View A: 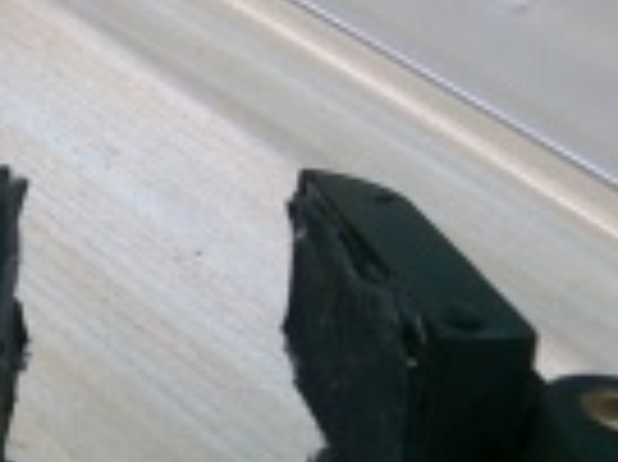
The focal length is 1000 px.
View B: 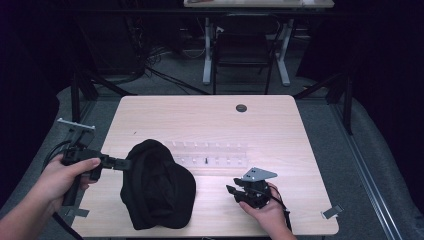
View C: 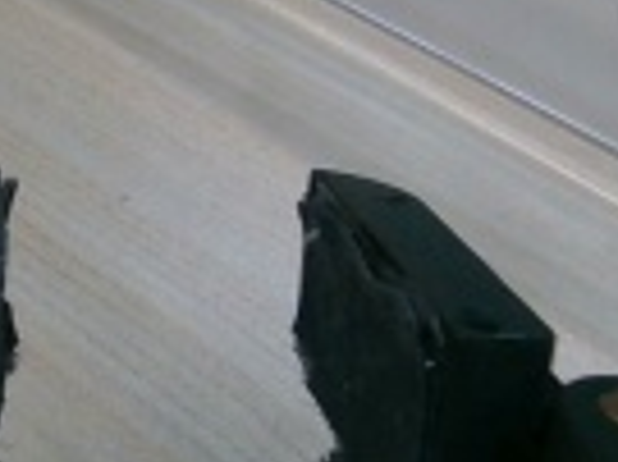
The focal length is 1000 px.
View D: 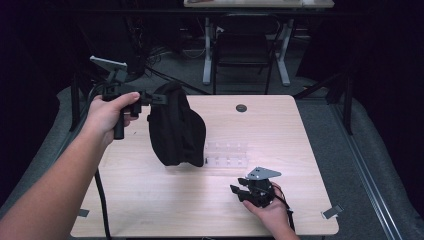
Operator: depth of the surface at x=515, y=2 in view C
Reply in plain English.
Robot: Depth: 0.169 m.
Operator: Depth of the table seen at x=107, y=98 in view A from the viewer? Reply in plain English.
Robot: It's about 0.193 m away.
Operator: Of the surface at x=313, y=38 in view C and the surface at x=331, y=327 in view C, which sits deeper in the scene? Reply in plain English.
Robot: The surface at x=313, y=38 in view C lies farther out.
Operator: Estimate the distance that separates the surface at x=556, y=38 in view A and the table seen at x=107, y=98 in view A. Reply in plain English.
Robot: Just about 0.081 m.
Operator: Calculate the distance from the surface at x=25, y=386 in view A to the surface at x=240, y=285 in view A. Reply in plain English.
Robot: About 0.041 m.
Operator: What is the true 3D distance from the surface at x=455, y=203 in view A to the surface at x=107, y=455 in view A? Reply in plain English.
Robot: About 0.077 m, straight-line.
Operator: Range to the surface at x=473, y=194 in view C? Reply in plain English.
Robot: Roughly 0.177 m from the viewpoint.
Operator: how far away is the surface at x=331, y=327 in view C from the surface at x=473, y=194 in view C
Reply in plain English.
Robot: Approximately 0.086 m.
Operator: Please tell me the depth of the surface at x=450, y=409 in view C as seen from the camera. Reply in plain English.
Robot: 0.078 m or so.
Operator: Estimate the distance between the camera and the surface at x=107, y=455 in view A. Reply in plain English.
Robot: The camera is 0.156 m from the surface at x=107, y=455 in view A.
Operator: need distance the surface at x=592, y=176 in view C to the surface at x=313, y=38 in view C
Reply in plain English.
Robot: 0.054 m
